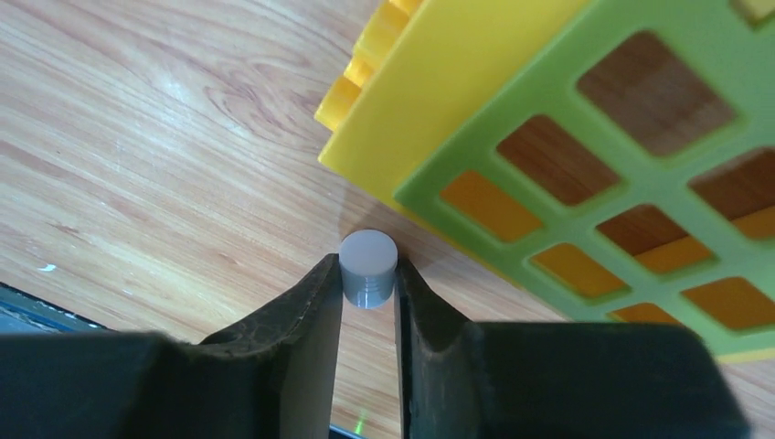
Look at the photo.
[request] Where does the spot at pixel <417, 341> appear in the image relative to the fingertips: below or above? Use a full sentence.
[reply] In the image, the spot at pixel <417, 341> is below the fingertips.
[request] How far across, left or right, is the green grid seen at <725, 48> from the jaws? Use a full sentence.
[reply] In the left-right direction, the green grid seen at <725, 48> is displaced from the claw by 1.7 in right.
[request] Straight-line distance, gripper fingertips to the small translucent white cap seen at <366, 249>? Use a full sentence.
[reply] The straight-line distance between the gripper tips and the small translucent white cap seen at <366, 249> is 0.5 in.
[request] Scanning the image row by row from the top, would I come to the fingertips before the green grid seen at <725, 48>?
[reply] No.
